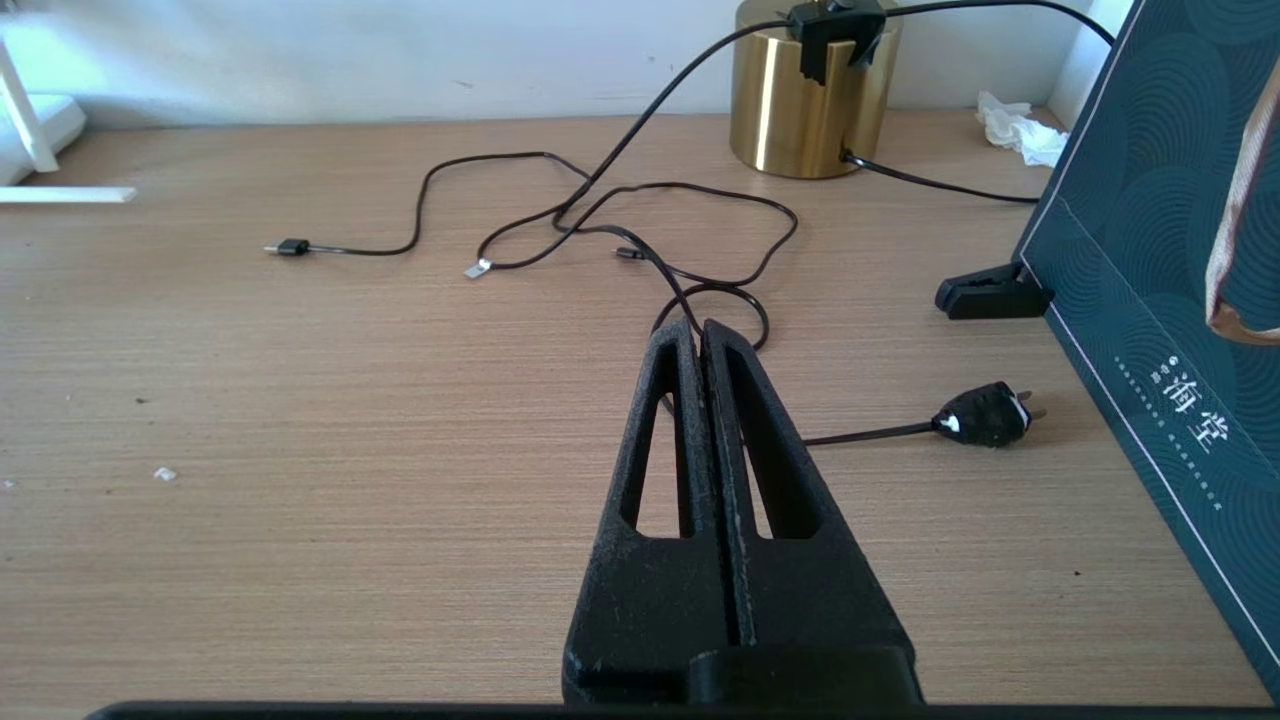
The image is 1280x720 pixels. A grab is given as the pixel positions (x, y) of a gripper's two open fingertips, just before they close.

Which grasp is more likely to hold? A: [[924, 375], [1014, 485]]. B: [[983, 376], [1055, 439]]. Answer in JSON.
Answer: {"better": "A", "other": "slips"}

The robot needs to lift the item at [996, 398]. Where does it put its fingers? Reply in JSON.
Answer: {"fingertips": [[948, 387], [1011, 461]]}

